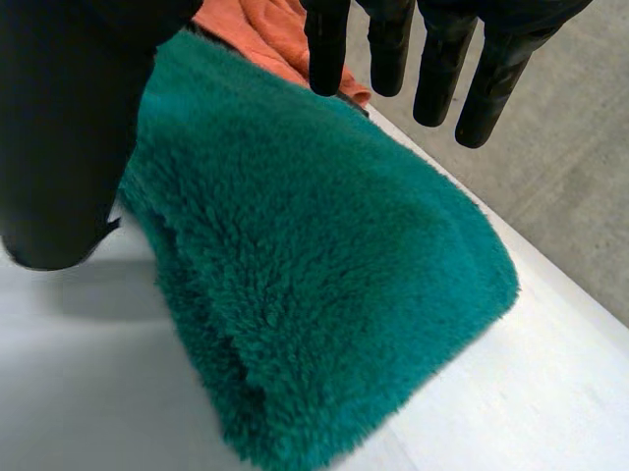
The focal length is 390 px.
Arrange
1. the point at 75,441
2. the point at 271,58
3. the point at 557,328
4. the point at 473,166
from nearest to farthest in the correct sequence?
the point at 75,441, the point at 557,328, the point at 271,58, the point at 473,166

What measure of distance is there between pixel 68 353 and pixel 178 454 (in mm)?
43

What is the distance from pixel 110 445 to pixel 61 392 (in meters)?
0.02

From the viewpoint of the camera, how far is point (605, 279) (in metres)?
0.53

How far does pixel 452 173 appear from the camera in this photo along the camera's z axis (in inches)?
26.59

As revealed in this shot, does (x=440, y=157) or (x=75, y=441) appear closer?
(x=75, y=441)

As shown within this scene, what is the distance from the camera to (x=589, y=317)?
42.2cm

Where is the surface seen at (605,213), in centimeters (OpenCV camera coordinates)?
(40.7, -2.6, 53.0)

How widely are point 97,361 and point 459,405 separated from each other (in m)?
0.14

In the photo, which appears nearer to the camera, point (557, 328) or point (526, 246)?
point (557, 328)

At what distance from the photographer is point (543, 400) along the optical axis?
20.9 cm

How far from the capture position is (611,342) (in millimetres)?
392

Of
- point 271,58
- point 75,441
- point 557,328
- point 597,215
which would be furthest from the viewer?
point 597,215

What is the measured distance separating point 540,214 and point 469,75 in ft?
0.86

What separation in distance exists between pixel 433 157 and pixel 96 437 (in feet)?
2.25

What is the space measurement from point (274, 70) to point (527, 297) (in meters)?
0.33

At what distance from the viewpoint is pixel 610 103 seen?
20.80 inches

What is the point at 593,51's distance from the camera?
543 mm

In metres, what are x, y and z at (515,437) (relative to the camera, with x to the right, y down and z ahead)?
(0.091, 0.091, 0.170)

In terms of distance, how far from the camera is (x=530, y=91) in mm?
595

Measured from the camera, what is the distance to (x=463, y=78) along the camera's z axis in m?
0.66

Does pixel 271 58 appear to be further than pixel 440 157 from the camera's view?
No

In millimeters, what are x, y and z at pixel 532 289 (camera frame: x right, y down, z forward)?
(212, 56, 370)
